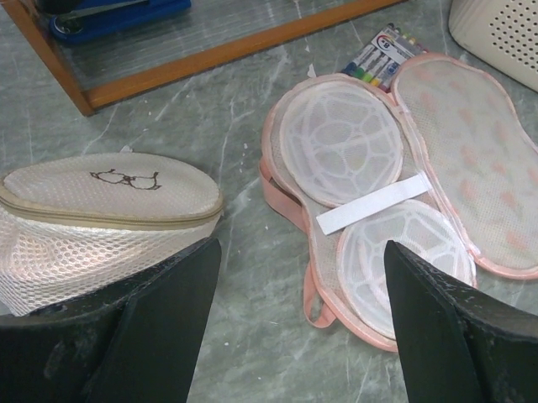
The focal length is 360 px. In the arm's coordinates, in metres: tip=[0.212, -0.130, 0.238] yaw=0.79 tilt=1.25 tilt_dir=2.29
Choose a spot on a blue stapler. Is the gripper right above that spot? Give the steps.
Blue stapler: pixel (86, 18)
Where the gripper would land: (261, 299)
Gap right in the image ≈ -0.212 m
Gap up in the image ≈ 0.287 m
Image right, in the arm's axes = (cos(yaw), sin(yaw)) = (cos(0.79), sin(0.79)) = (0.704, 0.710)
Image up, in the arm's axes = (-sin(yaw), cos(yaw)) = (-0.710, 0.704)
Move = gap right × image right + gap up × image up = -0.212 × (0.704, 0.710) + 0.287 × (-0.710, 0.704) = (-0.353, 0.052) m
Target = tip + move = (0.212, -0.130) + (-0.353, 0.052) = (-0.141, -0.078) m
Distance to move = √((-0.353)² + 0.052²) = 0.357 m
Lined up (within 0.02 m)? 0.357 ≥ 0.02, so no
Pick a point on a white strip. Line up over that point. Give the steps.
White strip: pixel (366, 206)
Where the gripper would land: (261, 299)
Gap right in the image ≈ 0.105 m
Gap up in the image ≈ 0.100 m
Image right, in the arm's axes = (cos(yaw), sin(yaw)) = (cos(0.79), sin(0.79)) = (0.704, 0.710)
Image up, in the arm's axes = (-sin(yaw), cos(yaw)) = (-0.710, 0.704)
Move = gap right × image right + gap up × image up = 0.105 × (0.704, 0.710) + 0.100 × (-0.710, 0.704) = (0.003, 0.145) m
Target = tip + move = (0.212, -0.130) + (0.003, 0.145) = (0.215, 0.015) m
Distance to move = √(0.003² + 0.145²) = 0.145 m
Lined up before the move (within 0.02 m)? 0.145 ≥ 0.02, so no
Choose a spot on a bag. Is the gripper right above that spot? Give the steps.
Bag: pixel (435, 136)
Where the gripper would land: (261, 299)
Gap right in the image ≈ 0.197 m
Gap up in the image ≈ 0.198 m
Image right, in the arm's axes = (cos(yaw), sin(yaw)) = (cos(0.79), sin(0.79)) = (0.704, 0.710)
Image up, in the arm's axes = (-sin(yaw), cos(yaw)) = (-0.710, 0.704)
Move = gap right × image right + gap up × image up = 0.197 × (0.704, 0.710) + 0.198 × (-0.710, 0.704) = (-0.002, 0.279) m
Target = tip + move = (0.212, -0.130) + (-0.002, 0.279) = (0.210, 0.149) m
Distance to move = √((-0.002)² + 0.279²) = 0.279 m
Lined up (within 0.02 m)? 0.279 ≥ 0.02, so no
